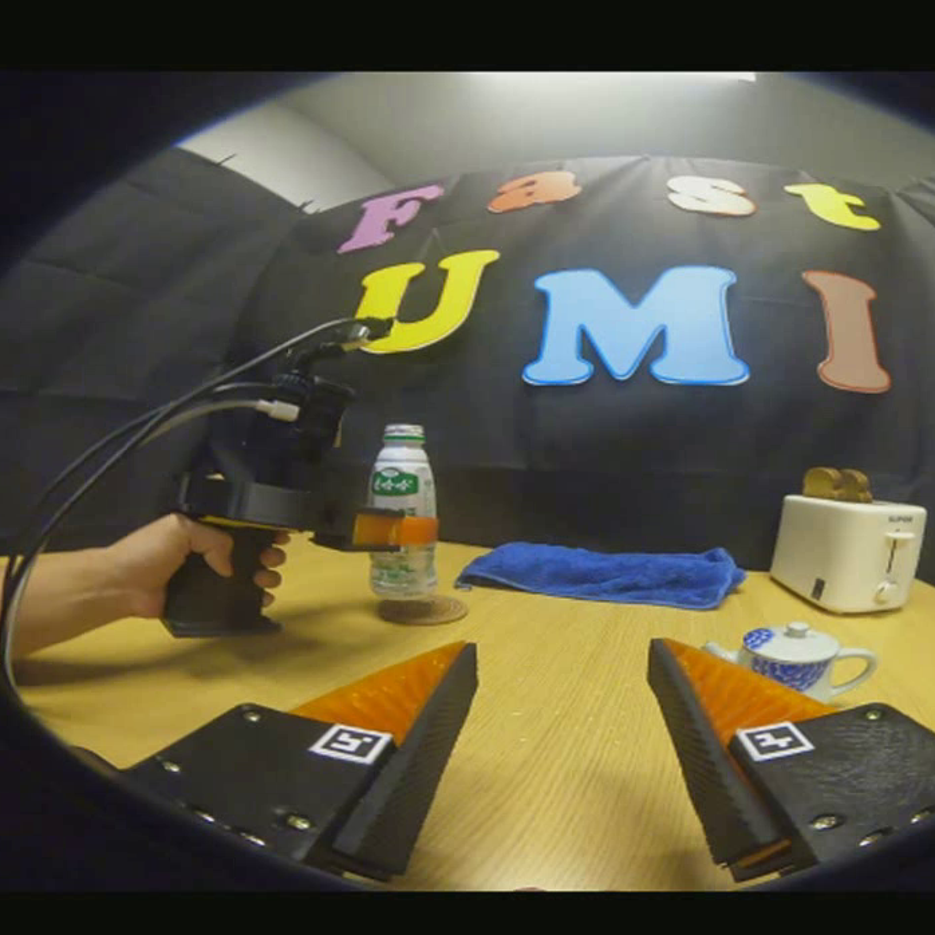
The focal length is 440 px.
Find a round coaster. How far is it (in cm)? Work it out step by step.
Position in the image: (436, 611)
Edges: (379, 614), (466, 608)
Size in the image = sqrt((466 - 379)^2 + (614 - 608)^2) = 87 px
Real size: about 9.1 cm
Depth = focal length * real size / size in the image = 440 * 9.1 / 87 = 46.0 cm
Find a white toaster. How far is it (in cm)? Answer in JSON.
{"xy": [847, 551], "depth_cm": 38.7}
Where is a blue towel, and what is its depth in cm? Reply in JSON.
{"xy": [686, 580], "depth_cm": 50.8}
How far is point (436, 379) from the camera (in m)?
0.731
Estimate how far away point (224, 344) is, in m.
0.787
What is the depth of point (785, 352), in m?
0.560
